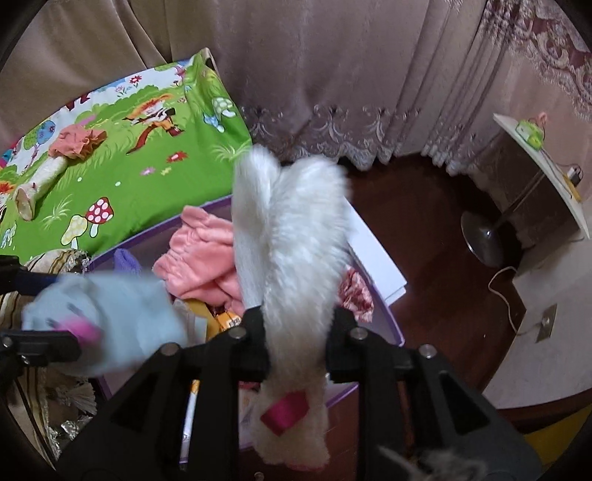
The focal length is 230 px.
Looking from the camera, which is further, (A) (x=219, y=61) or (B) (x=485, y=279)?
(B) (x=485, y=279)

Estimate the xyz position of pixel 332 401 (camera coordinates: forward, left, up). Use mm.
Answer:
(160, -29, -153)

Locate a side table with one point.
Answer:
[537,178]

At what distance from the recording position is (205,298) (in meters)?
0.220

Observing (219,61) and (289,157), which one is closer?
(219,61)

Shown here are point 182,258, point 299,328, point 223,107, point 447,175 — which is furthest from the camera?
point 447,175

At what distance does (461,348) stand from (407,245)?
58.4 cm

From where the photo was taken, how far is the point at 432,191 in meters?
1.270

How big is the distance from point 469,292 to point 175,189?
1.266 meters

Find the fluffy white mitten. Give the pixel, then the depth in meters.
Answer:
(292, 237), 0.073 meters

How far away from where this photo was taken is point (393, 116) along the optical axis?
90.7 cm

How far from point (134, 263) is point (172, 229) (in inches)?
2.58

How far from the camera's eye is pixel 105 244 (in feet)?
0.716

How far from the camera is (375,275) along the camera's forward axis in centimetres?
34.6

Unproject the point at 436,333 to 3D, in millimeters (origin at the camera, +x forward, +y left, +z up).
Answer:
(781, -592, -446)

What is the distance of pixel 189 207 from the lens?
23.3 cm

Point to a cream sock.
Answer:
[44, 178]

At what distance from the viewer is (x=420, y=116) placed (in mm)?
1042

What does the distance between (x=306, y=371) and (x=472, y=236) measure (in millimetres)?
1435

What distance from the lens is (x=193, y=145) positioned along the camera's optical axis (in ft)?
1.075
